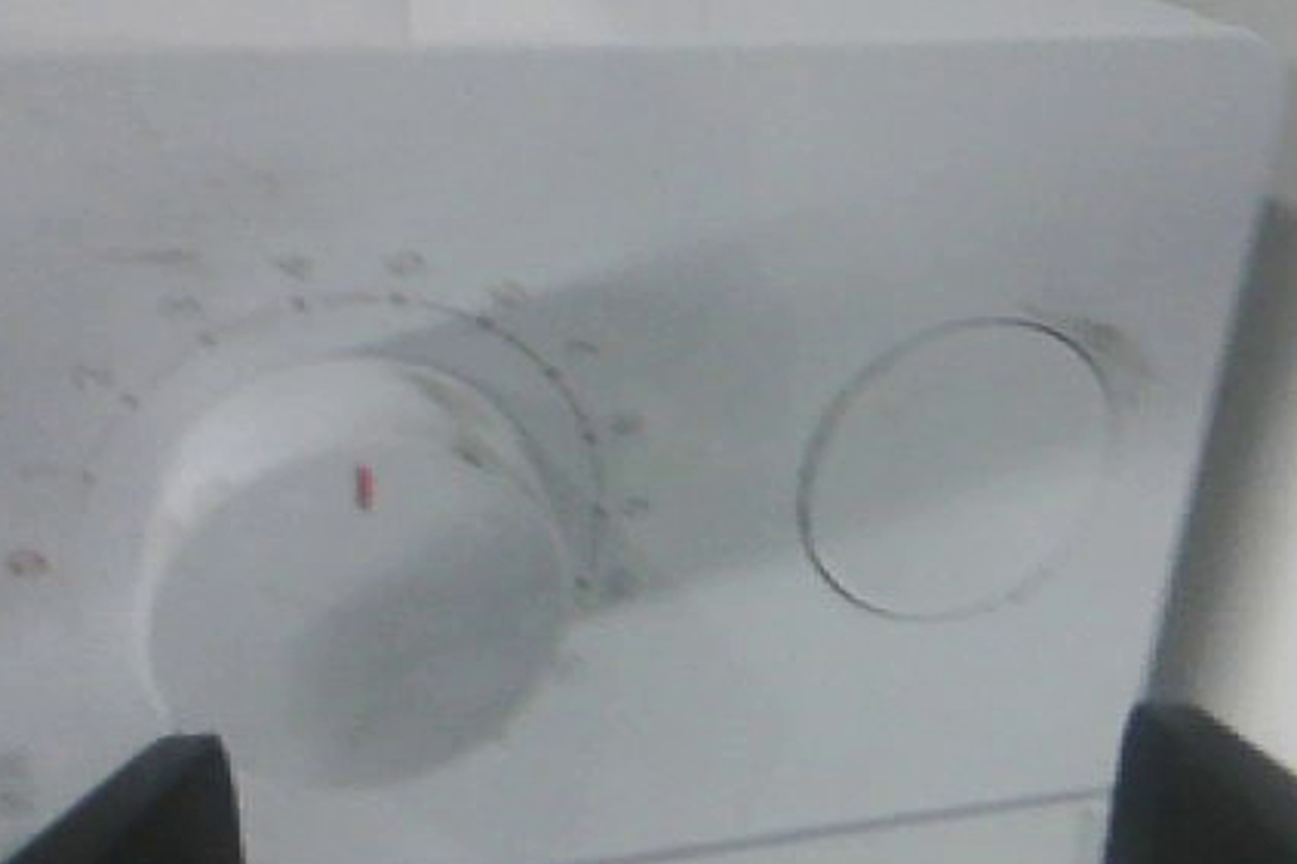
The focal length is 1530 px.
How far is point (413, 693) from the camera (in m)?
0.136
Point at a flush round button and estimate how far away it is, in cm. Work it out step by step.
Location: (957, 465)
Opposite edges: (827, 577), (1086, 365)
Apparent span = sqrt((1086 - 827)^2 + (577 - 365)^2) = 335 px
True span ≈ 3.4 cm
Depth = focal length * true span / apparent span = 1530 * 3.4 / 335 = 15.5 cm
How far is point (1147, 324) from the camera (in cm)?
15.5
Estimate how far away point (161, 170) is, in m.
0.126
